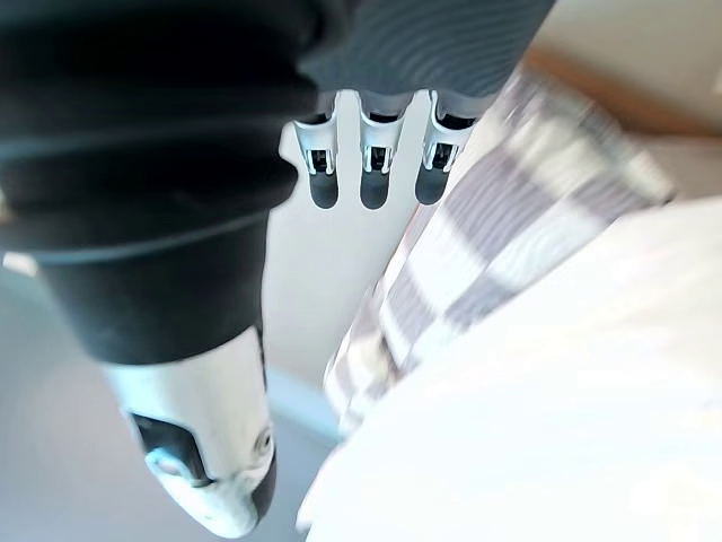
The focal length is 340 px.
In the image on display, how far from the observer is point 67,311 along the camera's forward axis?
0.06m

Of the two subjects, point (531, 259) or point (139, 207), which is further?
point (531, 259)

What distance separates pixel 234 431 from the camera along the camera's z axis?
73 mm

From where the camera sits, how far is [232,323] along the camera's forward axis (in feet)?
0.22

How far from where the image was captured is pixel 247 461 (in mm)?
77

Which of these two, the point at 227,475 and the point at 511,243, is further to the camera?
the point at 511,243

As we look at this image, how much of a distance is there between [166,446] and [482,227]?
1.735ft

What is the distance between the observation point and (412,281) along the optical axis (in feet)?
2.20

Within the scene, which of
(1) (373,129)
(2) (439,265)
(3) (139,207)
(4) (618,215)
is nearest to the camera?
(3) (139,207)

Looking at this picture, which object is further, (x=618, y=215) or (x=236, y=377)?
(x=618, y=215)

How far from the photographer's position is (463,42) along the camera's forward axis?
6.4 cm

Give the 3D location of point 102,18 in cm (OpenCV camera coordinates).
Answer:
(-2.9, -3.1, 3.9)

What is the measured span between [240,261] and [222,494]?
0.172ft

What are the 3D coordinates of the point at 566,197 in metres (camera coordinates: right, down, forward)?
(0.276, -0.112, 0.436)

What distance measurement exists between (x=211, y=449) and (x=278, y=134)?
0.06 m

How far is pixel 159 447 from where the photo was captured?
0.224 feet

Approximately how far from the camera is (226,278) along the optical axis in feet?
0.20

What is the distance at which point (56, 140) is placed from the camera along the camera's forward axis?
43 mm

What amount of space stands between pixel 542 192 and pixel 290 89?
1.633 feet

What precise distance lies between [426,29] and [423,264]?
592 millimetres

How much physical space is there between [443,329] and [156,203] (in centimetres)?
57.1

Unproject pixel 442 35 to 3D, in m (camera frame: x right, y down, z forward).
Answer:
(0.016, -0.045, 0.061)

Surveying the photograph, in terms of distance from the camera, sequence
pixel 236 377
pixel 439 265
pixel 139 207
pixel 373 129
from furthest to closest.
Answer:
pixel 439 265 > pixel 373 129 > pixel 236 377 > pixel 139 207
